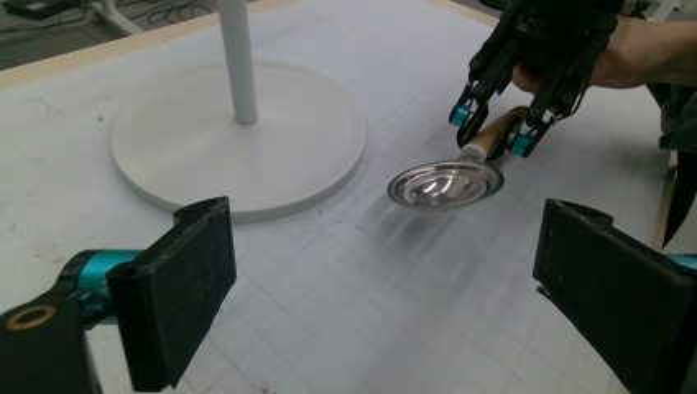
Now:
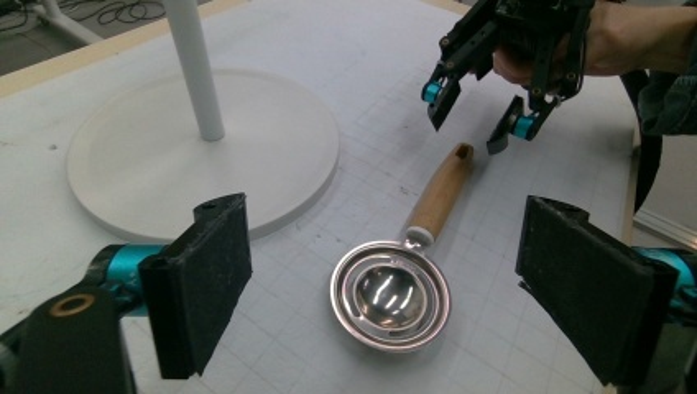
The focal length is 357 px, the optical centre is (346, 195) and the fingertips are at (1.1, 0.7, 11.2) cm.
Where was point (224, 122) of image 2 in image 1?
[258, 109]
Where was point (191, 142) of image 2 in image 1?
[226, 124]
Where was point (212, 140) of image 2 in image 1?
[246, 124]
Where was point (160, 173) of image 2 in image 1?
[194, 149]
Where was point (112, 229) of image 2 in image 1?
[146, 195]
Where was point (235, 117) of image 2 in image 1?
[270, 105]
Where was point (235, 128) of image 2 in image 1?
[269, 115]
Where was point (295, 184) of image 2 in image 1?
[319, 171]
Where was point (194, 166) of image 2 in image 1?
[227, 146]
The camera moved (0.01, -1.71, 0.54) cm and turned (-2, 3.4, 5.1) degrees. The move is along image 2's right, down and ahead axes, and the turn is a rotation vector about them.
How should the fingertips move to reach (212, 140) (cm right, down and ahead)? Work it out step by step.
Match in image 1: (246, 124)
Lens distortion: small
Corrected for the turn = (246, 124) rotated by (2, -3.4, -5.1) degrees = (215, 120)
Shift in y = 120 − 140 = -20 px
Pixels from centre = 120 − 195 = -75 px
Depth = (focal length × move down − pixels from centre × move ahead) / shift = (357 × (-1.71) − (-75) × 0.54) / (-20) = (-610.47 − (-40.5)) / (-20) = -569.97 / (-20) = 28.5 cm
Right of the camera = (x − centre x) × depth / focal length = (212 − 346) × 28.5 / 357 = -10.7 cm
Down from the camera = (y − centre y) × depth / focal length = (140 − 195) × 28.5 / 357 = -4.4 cm
Offset = (right, down, depth) − fingertips = (-10.7, -4.4, 28.5) − (1.1, 0.7, 11.2) = (-11.8, -5.1, 17.3) cm
Between the fingers? no
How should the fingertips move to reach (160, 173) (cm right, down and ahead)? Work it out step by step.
Match in image 1: (194, 149)
Lens distortion: small
Corrected for the turn = (194, 149) rotated by (2, -3.4, -5.1) degrees = (163, 150)
Shift in y = 150 − 173 = -23 px
Pixels from centre = 150 − 195 = -45 px
Depth = (focal length × move down − pixels from centre × move ahead) / shift = (357 × (-1.71) − (-45) × 0.54) / (-23) = (-610.47 − (-24.3)) / (-23) = -586.17 / (-23) = 25.5 cm
Right of the camera = (x − centre x) × depth / focal length = (160 − 346) × 25.5 / 357 = -13.3 cm
Down from the camera = (y − centre y) × depth / focal length = (173 − 195) × 25.5 / 357 = -1.6 cm
Offset = (right, down, depth) − fingertips = (-13.3, -1.6, 25.5) − (1.1, 0.7, 11.2) = (-14.4, -2.3, 14.3) cm
Between the fingers? no
